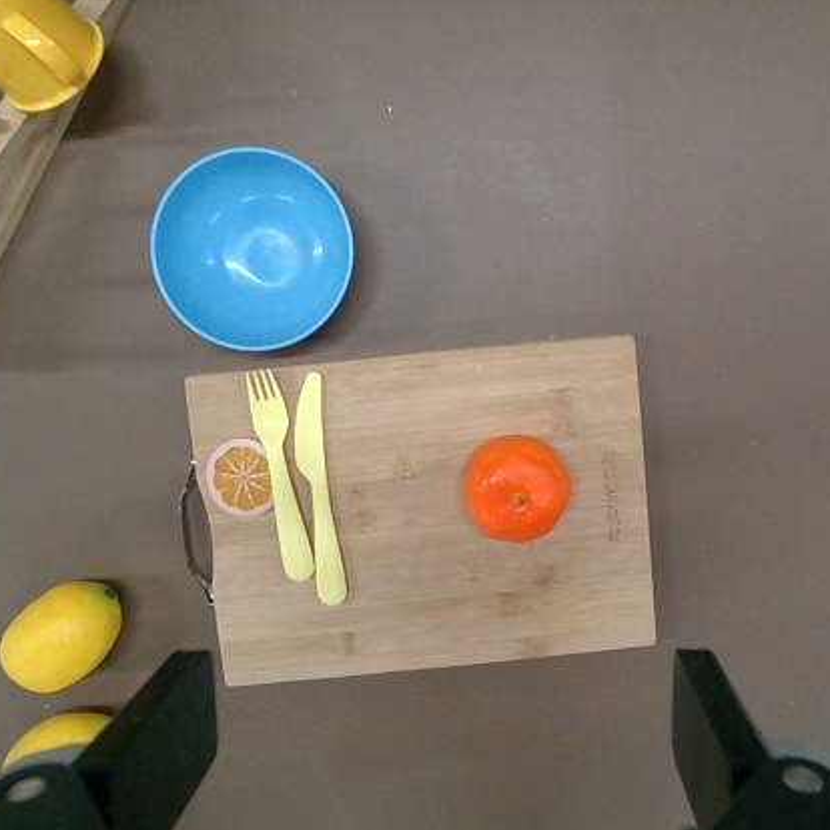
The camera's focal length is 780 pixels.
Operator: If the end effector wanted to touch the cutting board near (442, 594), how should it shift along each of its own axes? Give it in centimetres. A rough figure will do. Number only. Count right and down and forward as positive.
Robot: -3, 14, 41
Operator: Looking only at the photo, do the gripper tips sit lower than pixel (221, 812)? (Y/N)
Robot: N
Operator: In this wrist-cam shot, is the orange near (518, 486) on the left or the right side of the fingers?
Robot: right
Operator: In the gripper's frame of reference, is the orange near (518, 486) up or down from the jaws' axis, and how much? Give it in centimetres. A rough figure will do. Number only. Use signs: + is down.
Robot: 4
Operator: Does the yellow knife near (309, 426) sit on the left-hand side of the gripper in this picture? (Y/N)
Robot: Y
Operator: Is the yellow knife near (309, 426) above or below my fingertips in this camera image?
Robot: above
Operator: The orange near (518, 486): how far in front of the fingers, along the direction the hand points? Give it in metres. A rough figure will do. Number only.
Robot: 0.35
